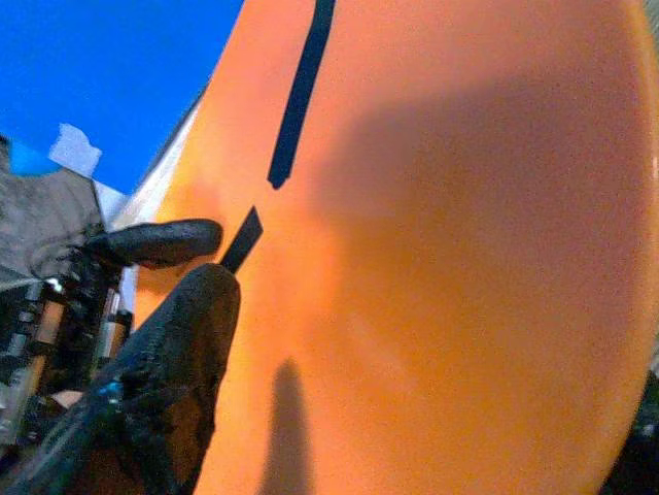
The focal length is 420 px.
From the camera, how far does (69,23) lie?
11.10 inches

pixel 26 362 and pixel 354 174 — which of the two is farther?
pixel 26 362

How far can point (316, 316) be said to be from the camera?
4.34 inches

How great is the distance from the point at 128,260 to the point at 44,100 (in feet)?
0.569

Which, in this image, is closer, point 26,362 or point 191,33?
point 26,362

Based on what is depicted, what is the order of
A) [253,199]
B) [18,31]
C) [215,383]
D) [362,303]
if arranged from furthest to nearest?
1. [18,31]
2. [253,199]
3. [362,303]
4. [215,383]

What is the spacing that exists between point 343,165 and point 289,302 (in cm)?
4.3

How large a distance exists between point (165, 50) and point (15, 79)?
0.333 ft

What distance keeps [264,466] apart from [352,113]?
99 millimetres

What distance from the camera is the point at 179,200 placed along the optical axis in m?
0.243

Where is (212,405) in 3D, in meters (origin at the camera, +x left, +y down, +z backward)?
(0.021, 0.029, -0.074)

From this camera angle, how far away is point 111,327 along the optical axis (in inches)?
8.78

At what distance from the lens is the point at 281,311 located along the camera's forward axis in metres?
0.123

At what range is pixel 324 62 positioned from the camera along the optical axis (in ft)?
0.457

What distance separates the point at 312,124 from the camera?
14.1cm

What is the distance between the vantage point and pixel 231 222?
0.190m

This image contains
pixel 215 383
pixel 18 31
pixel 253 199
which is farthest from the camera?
pixel 18 31

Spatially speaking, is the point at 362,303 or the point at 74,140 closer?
the point at 362,303

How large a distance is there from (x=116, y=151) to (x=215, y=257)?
204 mm

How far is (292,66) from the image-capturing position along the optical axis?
0.514 ft

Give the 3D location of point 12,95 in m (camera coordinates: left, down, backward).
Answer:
(0.222, -0.105, -0.290)

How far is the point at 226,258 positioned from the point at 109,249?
0.250 ft

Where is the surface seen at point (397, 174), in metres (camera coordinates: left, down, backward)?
(-0.016, -0.017, -0.099)
